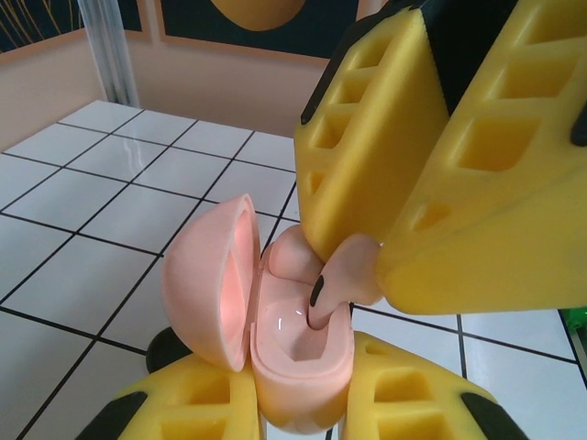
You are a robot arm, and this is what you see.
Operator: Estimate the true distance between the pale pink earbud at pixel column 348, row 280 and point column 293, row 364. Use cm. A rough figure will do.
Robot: 2 centimeters.
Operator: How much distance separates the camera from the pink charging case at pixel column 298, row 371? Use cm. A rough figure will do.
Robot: 7 centimeters.
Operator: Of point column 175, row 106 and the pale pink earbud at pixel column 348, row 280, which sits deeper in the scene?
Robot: Point column 175, row 106.
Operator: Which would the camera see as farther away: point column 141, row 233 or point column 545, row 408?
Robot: Point column 141, row 233.
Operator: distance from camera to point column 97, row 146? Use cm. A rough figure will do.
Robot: 52 centimeters.
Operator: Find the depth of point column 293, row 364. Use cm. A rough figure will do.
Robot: 7 centimeters.
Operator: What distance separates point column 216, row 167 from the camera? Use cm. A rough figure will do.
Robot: 50 centimeters.
